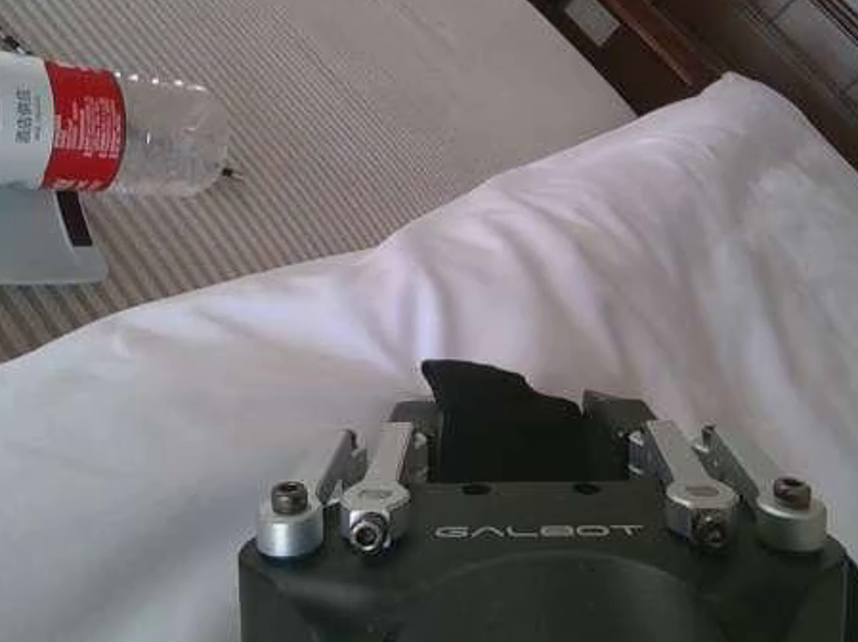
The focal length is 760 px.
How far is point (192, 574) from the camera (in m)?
0.134
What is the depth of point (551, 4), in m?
3.332
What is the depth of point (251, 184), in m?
0.499
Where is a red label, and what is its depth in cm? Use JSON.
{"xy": [86, 144], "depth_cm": 35.4}
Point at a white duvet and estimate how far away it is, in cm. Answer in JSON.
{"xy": [694, 262], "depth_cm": 43.4}
